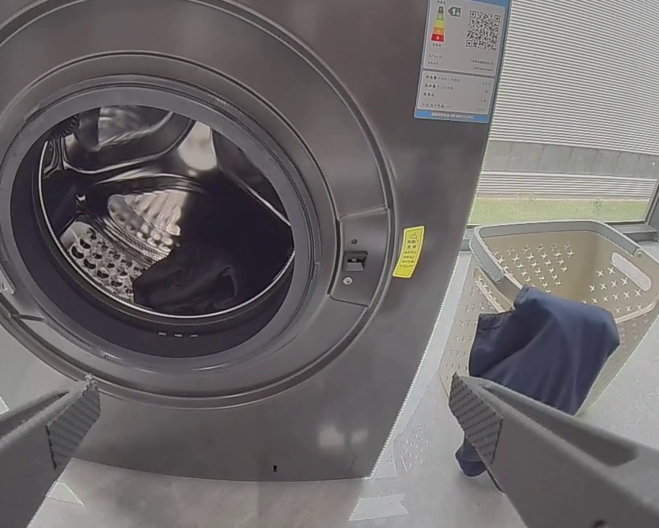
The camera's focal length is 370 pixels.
Please report the distance between the lens and pixel (174, 276). A rough figure will do. 48 centimeters
What's the distance to pixel (414, 503) from the camera position? A rough figure will do. 59 centimeters
Depth-wise, which is further back, pixel (32, 372) or pixel (102, 17)? Pixel (32, 372)
For this image, determine the depth of pixel (208, 90). A rough figure will do. 24 centimeters
From this vantage point, how far off is pixel (298, 8)? A rough figure will do. 21 centimeters
